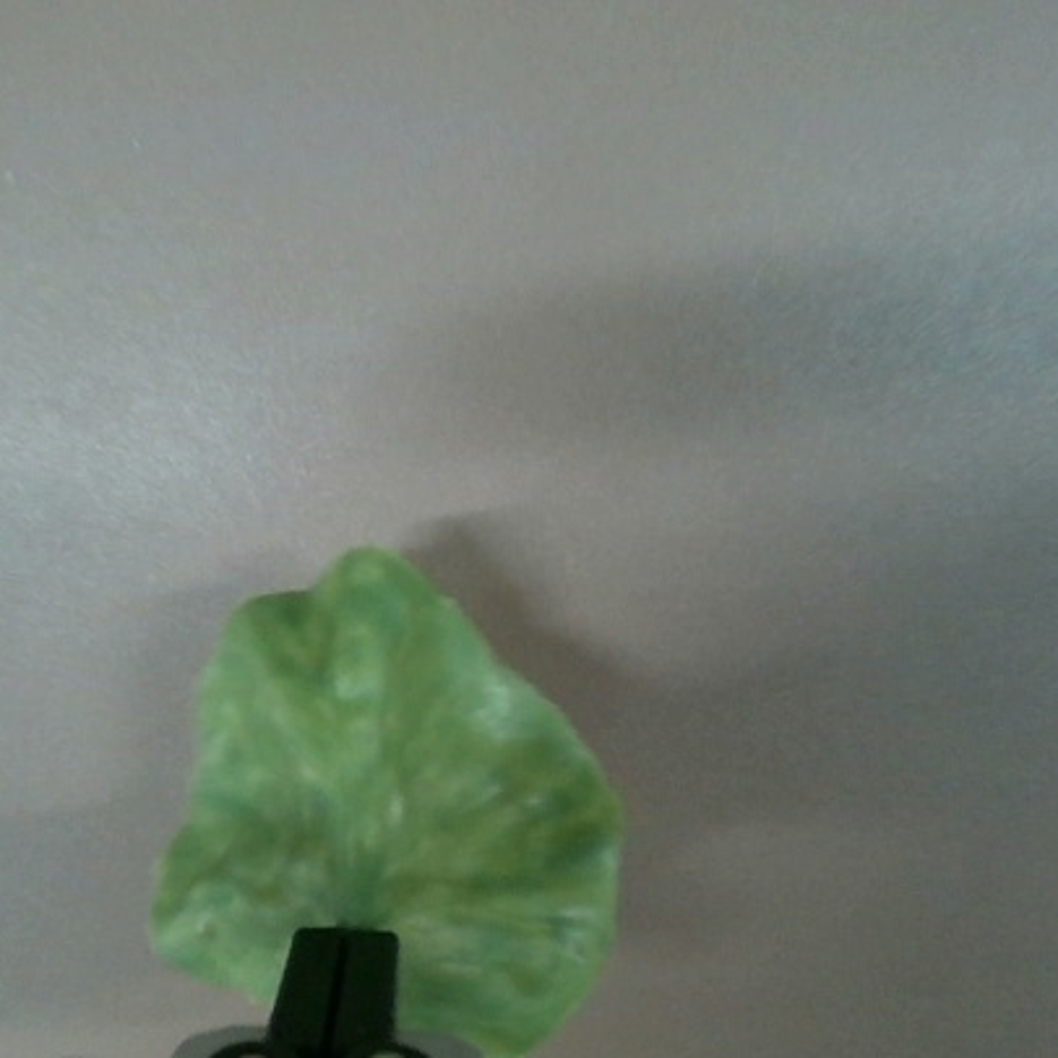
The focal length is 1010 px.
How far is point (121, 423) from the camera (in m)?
0.234
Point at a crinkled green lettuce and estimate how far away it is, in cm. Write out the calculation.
Pixel: (389, 783)
Edges: (202, 735), (615, 874)
Apparent size = √((615 - 202)² + (874 - 735)²) = 436 px
Physical size ≈ 7.6 cm
Distance from the camera = focal length · physical size / apparent size = 1010 · 7.6 / 436 = 17.6 cm
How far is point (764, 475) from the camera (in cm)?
22.8
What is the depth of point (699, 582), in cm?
23.4
